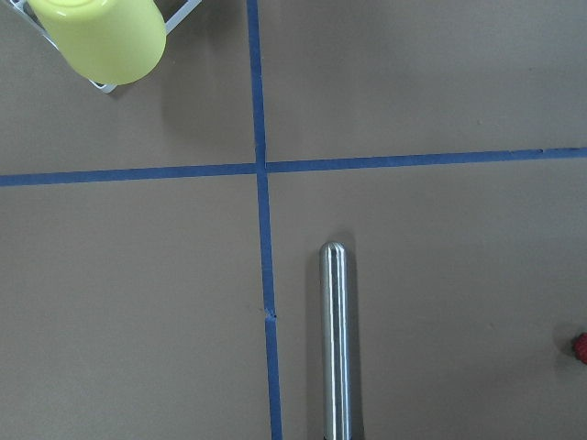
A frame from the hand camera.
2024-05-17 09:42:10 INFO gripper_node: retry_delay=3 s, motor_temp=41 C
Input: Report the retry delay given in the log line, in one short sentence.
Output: The retry delay is 3 s.
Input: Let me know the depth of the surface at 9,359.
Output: Approximately 0.382 metres.
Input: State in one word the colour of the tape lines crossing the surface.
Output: Blue
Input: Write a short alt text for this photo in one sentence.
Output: A shiny metal rod lies on a grey-brown surface marked with crossing lines, with a yellow-green object in the upper left corner and a small red item at the right edge.
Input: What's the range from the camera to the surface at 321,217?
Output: It's 0.394 metres away.
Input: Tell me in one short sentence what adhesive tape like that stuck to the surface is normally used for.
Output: It is normally used for marking out areas or sticking things down.
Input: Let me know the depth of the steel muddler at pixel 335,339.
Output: I'd say 0.380 metres.
